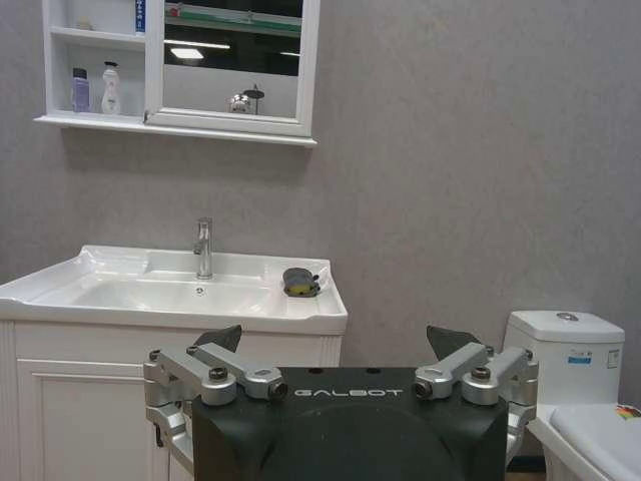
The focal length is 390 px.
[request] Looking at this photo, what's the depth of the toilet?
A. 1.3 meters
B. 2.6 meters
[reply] A
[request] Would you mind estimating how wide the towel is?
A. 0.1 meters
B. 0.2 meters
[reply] A
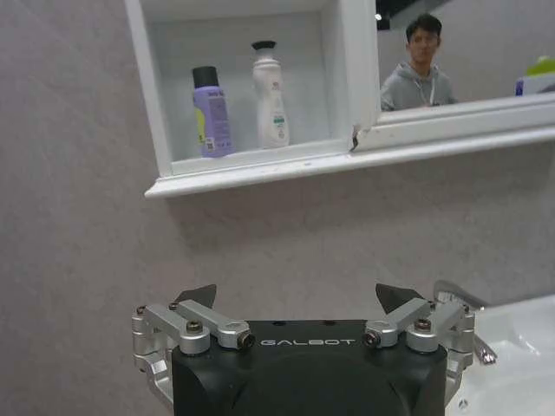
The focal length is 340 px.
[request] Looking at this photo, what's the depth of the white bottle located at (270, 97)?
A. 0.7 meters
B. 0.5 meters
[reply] B
